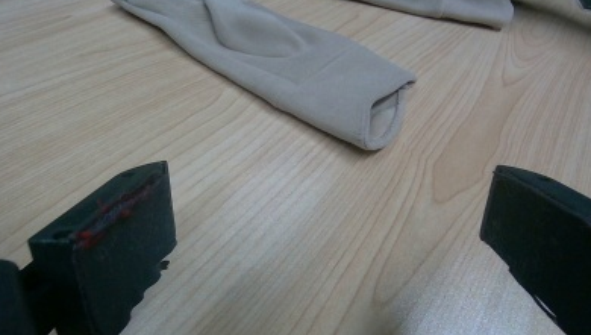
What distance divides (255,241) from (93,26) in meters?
0.215

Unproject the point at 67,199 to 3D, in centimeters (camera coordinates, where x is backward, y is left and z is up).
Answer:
(-13.8, 9.6, -1.3)

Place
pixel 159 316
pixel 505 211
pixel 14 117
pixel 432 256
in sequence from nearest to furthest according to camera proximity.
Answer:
pixel 505 211, pixel 159 316, pixel 432 256, pixel 14 117

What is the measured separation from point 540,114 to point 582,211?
0.568 ft

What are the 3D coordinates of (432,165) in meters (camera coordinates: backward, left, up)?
(-0.166, -0.069, 0.001)

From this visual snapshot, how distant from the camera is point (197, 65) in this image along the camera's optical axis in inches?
8.37

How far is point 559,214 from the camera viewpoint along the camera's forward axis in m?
0.067

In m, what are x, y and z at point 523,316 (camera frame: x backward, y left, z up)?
(-0.118, -0.083, -0.054)

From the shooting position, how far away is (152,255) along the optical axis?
7.5cm

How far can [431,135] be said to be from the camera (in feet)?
0.597

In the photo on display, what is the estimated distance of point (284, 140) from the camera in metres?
0.171

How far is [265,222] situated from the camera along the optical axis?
0.452 feet

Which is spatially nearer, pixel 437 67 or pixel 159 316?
pixel 159 316

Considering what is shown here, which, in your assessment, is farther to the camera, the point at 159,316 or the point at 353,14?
the point at 353,14

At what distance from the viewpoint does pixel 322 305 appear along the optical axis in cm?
11.6

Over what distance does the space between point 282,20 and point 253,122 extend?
0.107 metres

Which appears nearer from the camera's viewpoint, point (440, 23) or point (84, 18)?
point (84, 18)

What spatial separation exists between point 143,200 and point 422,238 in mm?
111

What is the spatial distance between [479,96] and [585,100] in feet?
0.241

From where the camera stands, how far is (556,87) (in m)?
0.224

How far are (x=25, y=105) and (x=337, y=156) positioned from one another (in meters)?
0.169

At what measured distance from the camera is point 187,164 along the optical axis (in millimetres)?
156

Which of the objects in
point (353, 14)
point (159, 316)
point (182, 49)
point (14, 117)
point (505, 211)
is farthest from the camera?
point (353, 14)
